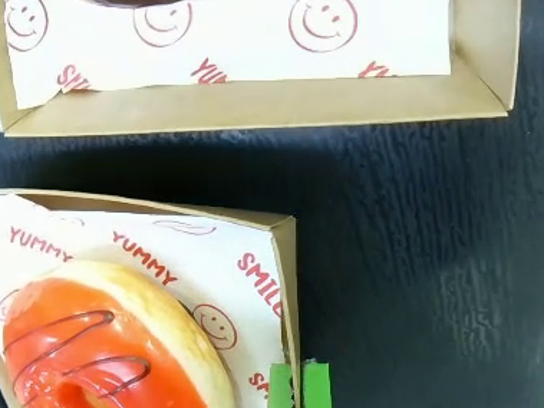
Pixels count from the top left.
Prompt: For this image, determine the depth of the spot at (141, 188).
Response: About 17.0cm from the camera.

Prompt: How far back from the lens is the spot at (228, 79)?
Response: The depth is 13.5cm.

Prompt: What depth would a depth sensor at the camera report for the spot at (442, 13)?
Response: Roughly 12.1cm.

